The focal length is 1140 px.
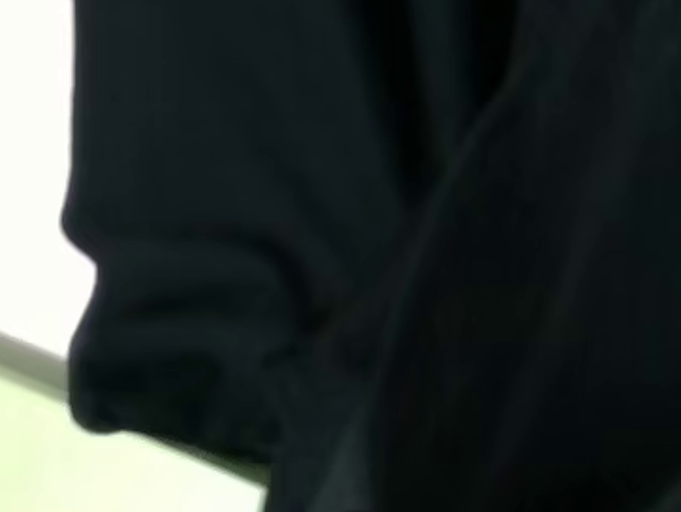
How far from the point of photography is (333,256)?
12.61 inches

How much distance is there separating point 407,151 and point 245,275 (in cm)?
6.6

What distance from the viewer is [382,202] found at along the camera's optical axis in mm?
307

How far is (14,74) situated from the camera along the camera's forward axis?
1.274ft

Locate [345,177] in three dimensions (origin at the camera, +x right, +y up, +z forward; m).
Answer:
(0.001, 0.021, 0.313)

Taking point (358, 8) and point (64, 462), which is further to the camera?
point (64, 462)

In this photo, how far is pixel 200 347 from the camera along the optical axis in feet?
1.140

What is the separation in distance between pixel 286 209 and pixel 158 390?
0.250 feet

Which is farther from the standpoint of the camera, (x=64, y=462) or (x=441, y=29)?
(x=64, y=462)

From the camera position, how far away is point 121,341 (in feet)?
1.168

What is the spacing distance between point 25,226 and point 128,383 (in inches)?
2.94

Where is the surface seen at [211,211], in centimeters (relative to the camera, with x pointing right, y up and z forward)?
(-3.7, 1.3, 33.4)

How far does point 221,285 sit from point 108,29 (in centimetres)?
8.0

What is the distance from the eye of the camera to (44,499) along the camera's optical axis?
40.8 centimetres

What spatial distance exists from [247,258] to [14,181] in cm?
10.8

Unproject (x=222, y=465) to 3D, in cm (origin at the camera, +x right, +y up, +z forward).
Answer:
(-3.8, -6.7, 36.3)

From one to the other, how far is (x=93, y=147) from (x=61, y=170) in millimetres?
43

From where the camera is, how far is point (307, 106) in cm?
31.5

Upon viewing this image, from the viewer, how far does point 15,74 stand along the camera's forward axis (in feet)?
1.274

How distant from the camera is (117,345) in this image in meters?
0.357
